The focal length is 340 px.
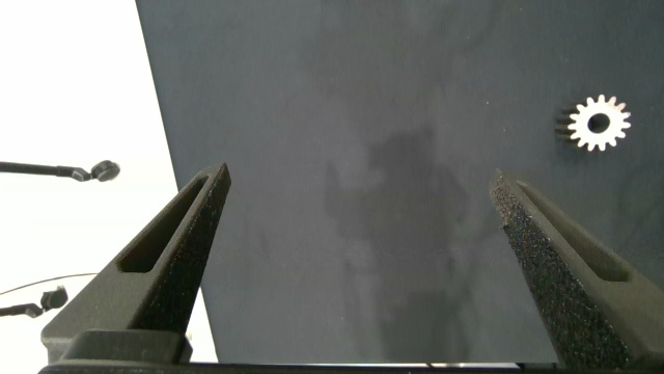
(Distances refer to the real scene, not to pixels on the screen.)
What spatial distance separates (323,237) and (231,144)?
135 millimetres

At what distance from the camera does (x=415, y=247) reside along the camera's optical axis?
33.2 centimetres

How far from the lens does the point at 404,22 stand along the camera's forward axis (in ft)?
0.982

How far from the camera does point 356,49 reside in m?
0.311

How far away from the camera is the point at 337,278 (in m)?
0.354

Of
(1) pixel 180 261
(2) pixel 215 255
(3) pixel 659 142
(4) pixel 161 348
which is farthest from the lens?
(2) pixel 215 255

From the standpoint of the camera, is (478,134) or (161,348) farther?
(478,134)

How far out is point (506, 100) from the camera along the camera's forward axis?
29.3cm

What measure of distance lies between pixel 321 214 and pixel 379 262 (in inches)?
3.01

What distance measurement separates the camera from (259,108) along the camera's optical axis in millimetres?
339

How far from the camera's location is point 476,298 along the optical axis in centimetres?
32.8

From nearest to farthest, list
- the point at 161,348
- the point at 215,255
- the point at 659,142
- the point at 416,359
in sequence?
the point at 161,348 < the point at 659,142 < the point at 416,359 < the point at 215,255

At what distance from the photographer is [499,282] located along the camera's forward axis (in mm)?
320

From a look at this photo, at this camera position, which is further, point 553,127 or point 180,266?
point 553,127

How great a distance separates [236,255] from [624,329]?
0.351 m

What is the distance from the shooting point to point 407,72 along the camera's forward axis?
0.306 m

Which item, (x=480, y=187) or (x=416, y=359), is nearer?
(x=480, y=187)

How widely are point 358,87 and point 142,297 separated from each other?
28.0cm

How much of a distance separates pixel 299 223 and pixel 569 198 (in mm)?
252

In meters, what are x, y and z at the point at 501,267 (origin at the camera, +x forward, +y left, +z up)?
(0.318, -0.161, -0.077)

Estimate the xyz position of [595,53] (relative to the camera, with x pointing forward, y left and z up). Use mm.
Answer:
(274, -216, 109)

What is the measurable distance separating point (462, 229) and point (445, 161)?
0.067 metres

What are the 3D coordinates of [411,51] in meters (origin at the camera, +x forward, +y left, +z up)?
(0.302, -0.072, 0.122)
